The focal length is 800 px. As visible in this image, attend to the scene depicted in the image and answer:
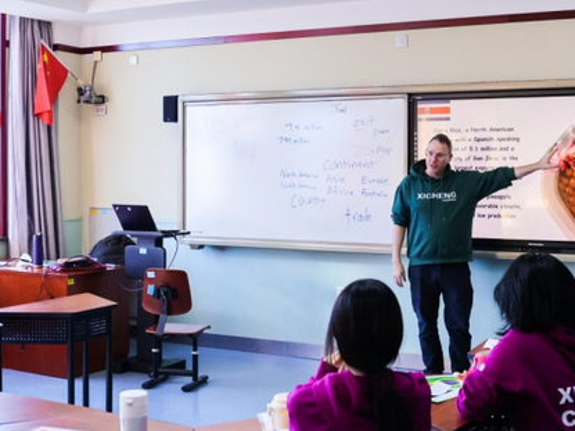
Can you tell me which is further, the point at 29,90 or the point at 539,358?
the point at 29,90

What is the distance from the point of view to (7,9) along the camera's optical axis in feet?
20.1

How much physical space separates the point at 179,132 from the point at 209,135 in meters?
0.30

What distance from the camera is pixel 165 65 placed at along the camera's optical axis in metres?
6.65

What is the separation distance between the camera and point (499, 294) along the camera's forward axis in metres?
2.34

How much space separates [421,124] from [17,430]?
3.74m

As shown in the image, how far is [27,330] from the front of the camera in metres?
4.29

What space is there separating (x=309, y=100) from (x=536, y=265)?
12.5 feet

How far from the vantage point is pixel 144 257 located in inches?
226

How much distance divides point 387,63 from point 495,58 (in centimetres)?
77

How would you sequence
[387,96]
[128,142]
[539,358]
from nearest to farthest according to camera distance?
[539,358]
[387,96]
[128,142]

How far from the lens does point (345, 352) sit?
1920 mm

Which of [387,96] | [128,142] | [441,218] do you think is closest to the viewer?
[441,218]

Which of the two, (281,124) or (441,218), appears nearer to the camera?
(441,218)

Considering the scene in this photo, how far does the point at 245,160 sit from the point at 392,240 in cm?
155

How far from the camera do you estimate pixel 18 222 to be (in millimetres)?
6439

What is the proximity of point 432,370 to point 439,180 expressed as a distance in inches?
43.9

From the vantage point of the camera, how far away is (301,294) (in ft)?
20.1

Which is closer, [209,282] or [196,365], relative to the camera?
[196,365]

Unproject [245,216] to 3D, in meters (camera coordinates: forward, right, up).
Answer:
(6.23, -0.32, -0.01)

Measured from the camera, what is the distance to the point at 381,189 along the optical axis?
5666 mm

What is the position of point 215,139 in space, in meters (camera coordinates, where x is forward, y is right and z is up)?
(6.33, -0.57, 0.60)

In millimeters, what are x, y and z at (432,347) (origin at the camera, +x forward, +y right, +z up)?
(4759, 868, -785)
